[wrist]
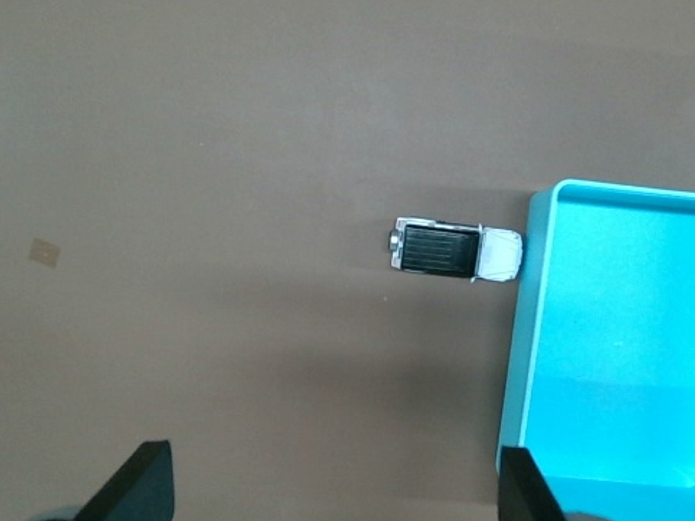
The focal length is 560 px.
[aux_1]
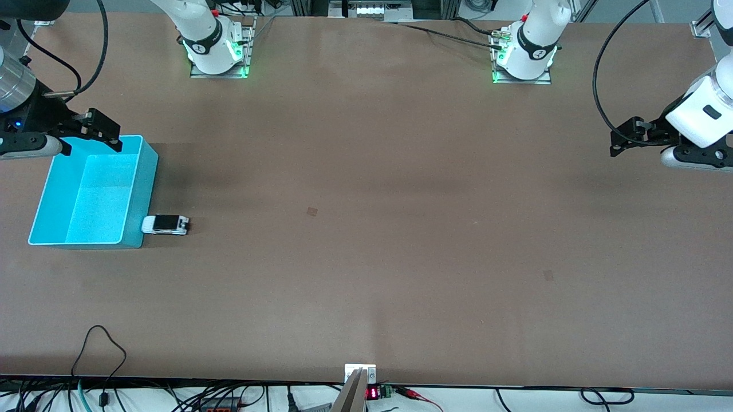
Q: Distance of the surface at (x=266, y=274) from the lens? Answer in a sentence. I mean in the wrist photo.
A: As far as I can tell, the surface at (x=266, y=274) is 58.0 cm from the camera.
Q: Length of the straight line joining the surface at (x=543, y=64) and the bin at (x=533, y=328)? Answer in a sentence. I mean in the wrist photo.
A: The direct distance between the surface at (x=543, y=64) and the bin at (x=533, y=328) works out to 26.6 cm.
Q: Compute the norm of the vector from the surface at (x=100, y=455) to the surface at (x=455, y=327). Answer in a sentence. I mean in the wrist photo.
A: The distance from the surface at (x=100, y=455) to the surface at (x=455, y=327) is 40.6 cm.
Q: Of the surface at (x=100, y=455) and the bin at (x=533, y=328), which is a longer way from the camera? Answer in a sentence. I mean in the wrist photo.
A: Ranking the surface at (x=100, y=455) and the bin at (x=533, y=328) by depth, the farther comes out as the surface at (x=100, y=455).
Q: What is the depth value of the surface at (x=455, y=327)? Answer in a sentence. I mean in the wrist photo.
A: In camera coordinates, the surface at (x=455, y=327) has a depth of 57.7 cm.
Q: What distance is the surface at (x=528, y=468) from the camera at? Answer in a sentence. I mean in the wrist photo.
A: The surface at (x=528, y=468) is at a depth of 13.0 cm.
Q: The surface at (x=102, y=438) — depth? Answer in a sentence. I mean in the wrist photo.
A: The z-distance from the camera to the surface at (x=102, y=438) is 61.1 cm.
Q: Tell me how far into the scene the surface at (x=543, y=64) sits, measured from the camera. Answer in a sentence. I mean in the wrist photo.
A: The range from the camera to the surface at (x=543, y=64) is 54.1 cm.
